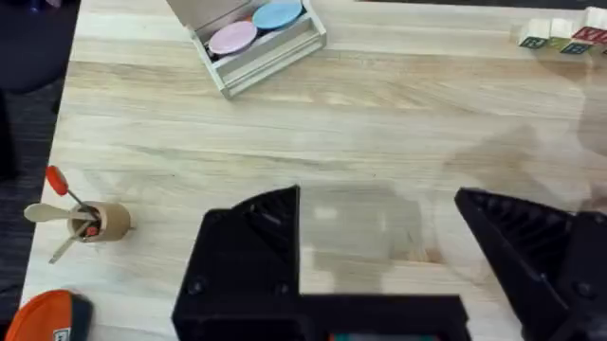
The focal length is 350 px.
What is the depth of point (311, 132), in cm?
54.2
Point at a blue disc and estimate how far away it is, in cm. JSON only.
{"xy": [278, 14], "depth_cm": 54.3}
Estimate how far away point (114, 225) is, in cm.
51.1
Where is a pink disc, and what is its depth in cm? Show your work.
Pixel: (232, 35)
Opposite edges: (209, 50), (255, 27)
Size in pixels = √((255 − 209)² + (50 − 27)²) = 51 px
Real size ≈ 8.1 cm
Distance from the camera = focal length × real size ÷ size in pixels = 350 × 8.1 ÷ 51 = 55.6 cm
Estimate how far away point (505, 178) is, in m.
0.509
